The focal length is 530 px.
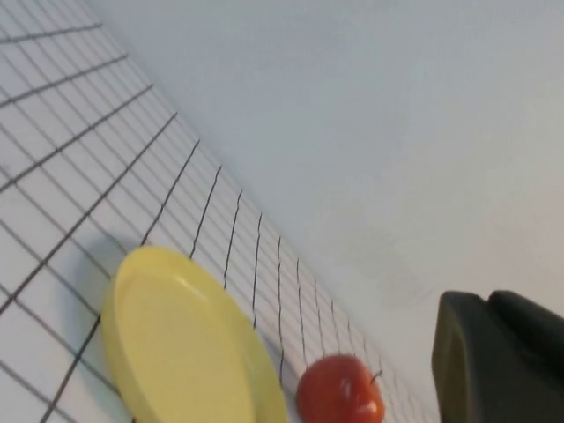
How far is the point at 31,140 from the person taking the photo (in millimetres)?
387

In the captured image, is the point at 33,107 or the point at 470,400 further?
the point at 33,107

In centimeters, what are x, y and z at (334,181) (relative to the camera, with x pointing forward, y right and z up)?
(78.2, 8.2, 5.4)

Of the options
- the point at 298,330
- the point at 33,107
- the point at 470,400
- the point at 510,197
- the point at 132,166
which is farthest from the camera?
the point at 510,197

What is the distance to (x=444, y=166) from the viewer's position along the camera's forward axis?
0.769 meters

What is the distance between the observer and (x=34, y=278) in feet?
0.992

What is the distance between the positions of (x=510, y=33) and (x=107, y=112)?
515mm

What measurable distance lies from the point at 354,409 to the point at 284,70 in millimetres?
453

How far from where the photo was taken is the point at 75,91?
19.80 inches

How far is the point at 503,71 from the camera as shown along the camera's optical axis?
71.5cm

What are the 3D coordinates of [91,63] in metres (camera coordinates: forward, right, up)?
(0.582, -0.203, 0.169)

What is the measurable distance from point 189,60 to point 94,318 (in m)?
0.480

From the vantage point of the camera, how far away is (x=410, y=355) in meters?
0.893

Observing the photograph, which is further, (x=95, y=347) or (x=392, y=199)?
(x=392, y=199)

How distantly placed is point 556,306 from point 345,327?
343 millimetres

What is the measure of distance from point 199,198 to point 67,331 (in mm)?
323

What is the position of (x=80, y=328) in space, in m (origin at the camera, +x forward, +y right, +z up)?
(0.309, -0.114, -0.063)

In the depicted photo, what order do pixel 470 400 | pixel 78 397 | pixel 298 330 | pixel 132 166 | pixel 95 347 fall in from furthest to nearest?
pixel 298 330
pixel 132 166
pixel 95 347
pixel 78 397
pixel 470 400

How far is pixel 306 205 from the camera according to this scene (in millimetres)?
800

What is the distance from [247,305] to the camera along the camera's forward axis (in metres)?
0.535

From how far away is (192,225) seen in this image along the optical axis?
1.783 ft

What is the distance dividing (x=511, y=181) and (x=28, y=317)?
0.689m

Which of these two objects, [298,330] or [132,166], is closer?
[132,166]
